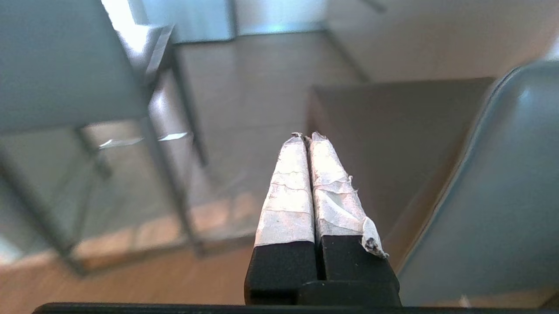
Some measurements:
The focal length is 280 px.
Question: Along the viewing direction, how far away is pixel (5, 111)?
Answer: about 47.3 cm

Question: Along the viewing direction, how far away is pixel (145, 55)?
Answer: about 63.3 cm

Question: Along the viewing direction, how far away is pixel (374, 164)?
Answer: about 40.1 cm

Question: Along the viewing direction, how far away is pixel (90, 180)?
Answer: about 115.4 cm

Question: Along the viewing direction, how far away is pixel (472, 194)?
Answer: about 18.8 cm

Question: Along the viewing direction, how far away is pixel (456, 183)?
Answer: about 18.6 cm

